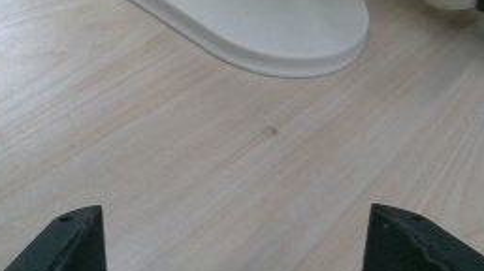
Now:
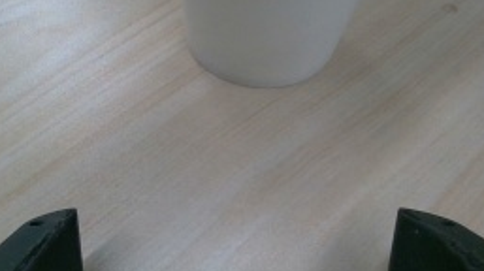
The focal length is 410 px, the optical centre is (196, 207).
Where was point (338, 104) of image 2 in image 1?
[140, 239]
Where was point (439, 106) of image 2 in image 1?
[240, 242]
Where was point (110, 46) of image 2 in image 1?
out of view
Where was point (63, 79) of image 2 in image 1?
out of view
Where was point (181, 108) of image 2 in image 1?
out of view
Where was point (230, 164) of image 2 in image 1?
out of view
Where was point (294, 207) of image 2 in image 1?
out of view
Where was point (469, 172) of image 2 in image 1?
out of view
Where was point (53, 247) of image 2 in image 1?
on the gripper
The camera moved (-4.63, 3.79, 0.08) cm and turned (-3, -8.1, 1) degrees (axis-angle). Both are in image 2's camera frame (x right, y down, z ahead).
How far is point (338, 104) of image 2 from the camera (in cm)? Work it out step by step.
Same point in image 1: (140, 239)
Lens distortion: small
With the camera's turn undone = (140, 239) rotated by (3, 8.1, -1) degrees = (199, 218)
Parallax in x = 199 - 338 = -139 px
Pixels from centre = 199 - 196 = 3 px
Depth = (focal length * move right - pixels from centre * move ahead) / parallax = (410 * (-4.63) - 3 * 0.08) / (-139) = (-1898.3 - 0.24) / (-139) = -1898.54 / (-139) = 13.7 cm
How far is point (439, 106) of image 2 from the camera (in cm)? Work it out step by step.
Same point in image 1: (240, 242)
Lens distortion: small
With the camera's turn undone = (240, 242) rotated by (3, 8.1, -1) degrees = (300, 220)
Parallax in x = 300 - 439 = -139 px
Pixels from centre = 300 - 196 = 104 px
Depth = (focal length * move right - pixels from centre * move ahead) / parallax = (410 * (-4.63) - 104 * 0.08) / (-139) = (-1898.3 - 8.32) / (-139) = -1906.62 / (-139) = 13.7 cm
